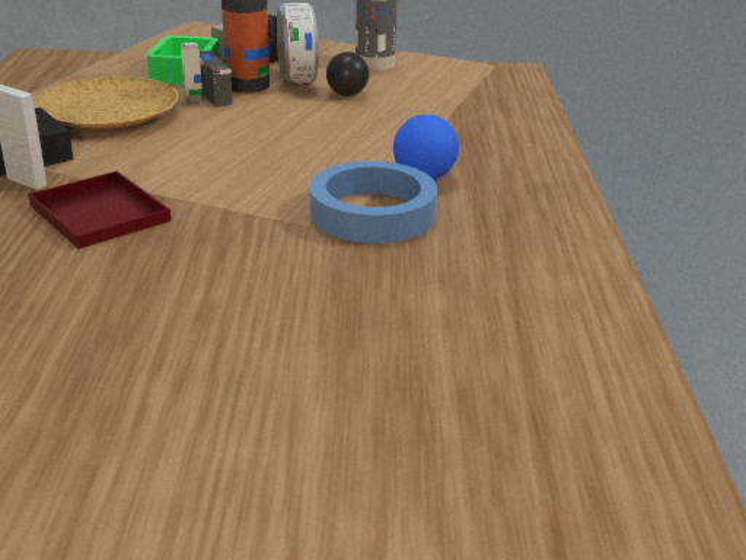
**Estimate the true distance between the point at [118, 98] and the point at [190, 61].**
About 86 millimeters.

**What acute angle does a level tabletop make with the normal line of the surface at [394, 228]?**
About 0 degrees.

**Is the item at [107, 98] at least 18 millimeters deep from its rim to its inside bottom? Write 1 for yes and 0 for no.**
0

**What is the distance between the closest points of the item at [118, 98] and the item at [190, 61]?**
About 10 millimeters.

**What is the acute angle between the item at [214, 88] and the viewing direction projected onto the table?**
About 28 degrees.

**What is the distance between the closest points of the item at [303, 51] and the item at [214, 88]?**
About 62 millimeters.

